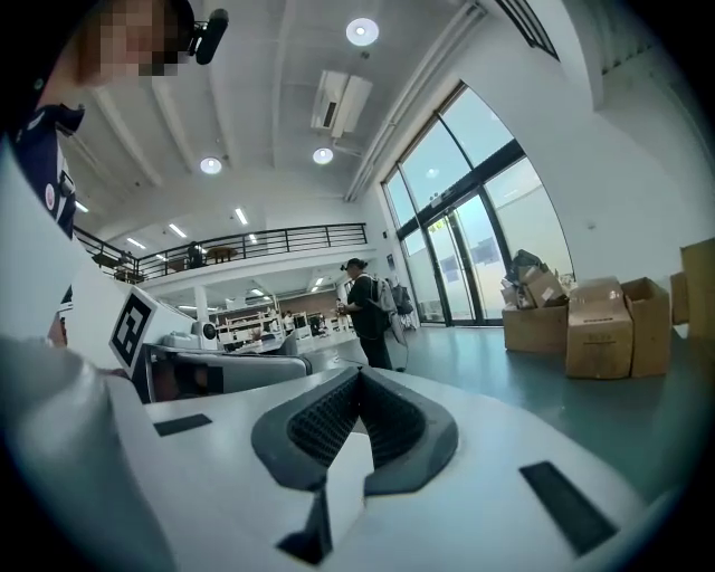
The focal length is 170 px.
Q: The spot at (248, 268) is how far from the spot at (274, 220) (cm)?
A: Roughly 173.2 cm.
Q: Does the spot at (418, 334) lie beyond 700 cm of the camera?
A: No
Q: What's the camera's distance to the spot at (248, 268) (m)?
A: The depth is 4.136 m.
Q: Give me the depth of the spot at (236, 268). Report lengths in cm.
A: 401.4 cm, roughly.
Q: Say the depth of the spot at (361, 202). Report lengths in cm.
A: Approximately 559.4 cm.
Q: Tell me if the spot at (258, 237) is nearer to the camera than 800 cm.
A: Yes
